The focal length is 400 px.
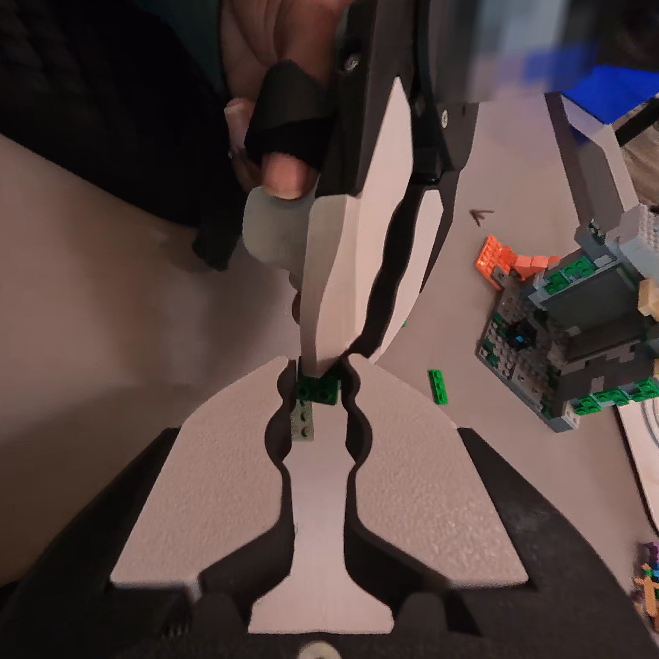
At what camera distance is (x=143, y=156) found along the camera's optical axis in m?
0.207

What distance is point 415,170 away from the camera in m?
0.173

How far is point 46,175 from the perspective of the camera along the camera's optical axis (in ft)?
0.648

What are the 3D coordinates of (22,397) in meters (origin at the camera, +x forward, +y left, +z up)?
(0.151, 0.120, -0.028)

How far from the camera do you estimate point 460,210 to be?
379 millimetres

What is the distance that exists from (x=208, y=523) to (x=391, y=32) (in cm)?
13.7

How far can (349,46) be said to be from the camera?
126 millimetres

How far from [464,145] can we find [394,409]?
0.133 metres

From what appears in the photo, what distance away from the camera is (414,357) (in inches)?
10.66

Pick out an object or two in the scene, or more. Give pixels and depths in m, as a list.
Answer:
- small green plate [319,390]: 0.141 m
- table [48,323]: 0.168 m

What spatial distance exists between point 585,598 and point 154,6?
28.1 centimetres

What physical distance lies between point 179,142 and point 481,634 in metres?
0.240

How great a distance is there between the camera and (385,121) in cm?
13.0

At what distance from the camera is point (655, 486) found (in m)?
0.349

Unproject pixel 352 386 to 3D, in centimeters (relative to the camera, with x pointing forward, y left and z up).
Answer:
(12.0, -0.7, -1.8)
